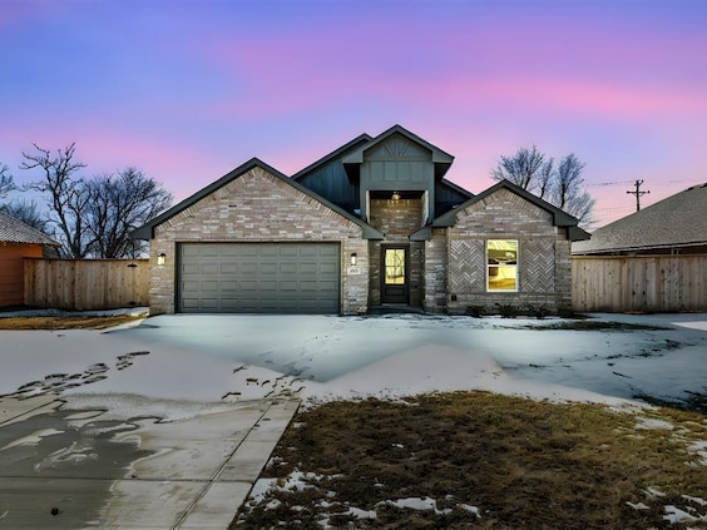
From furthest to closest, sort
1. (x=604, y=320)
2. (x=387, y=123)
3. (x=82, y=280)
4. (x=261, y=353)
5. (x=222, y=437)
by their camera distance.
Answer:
1. (x=387, y=123)
2. (x=82, y=280)
3. (x=604, y=320)
4. (x=261, y=353)
5. (x=222, y=437)

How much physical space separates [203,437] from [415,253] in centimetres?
1316

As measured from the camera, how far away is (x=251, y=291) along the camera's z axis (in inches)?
540

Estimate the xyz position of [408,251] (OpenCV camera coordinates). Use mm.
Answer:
(2327, -594, 16403)

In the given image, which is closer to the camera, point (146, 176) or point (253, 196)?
point (253, 196)

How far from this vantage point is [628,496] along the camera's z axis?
108 inches

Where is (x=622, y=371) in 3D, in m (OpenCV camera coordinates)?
(4.40, 1.74, 6.24)

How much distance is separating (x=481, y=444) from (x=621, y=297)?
13688mm

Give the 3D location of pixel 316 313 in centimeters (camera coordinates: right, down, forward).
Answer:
(-128, 169, 1350)

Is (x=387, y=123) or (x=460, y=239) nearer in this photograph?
(x=460, y=239)

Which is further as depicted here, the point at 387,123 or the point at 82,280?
the point at 387,123

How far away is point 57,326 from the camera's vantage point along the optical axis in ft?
36.2

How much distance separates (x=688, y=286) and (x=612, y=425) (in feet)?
45.3

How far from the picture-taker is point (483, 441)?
373 cm

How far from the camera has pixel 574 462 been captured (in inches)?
129

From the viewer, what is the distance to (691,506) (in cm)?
263

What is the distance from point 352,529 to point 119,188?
40232mm

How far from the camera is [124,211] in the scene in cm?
3543

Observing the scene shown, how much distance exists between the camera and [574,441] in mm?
3671

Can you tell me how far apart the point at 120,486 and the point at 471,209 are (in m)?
12.8

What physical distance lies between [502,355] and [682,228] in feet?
51.7

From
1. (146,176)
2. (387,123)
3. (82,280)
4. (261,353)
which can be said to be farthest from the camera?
(146,176)

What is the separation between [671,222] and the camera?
18.2 metres
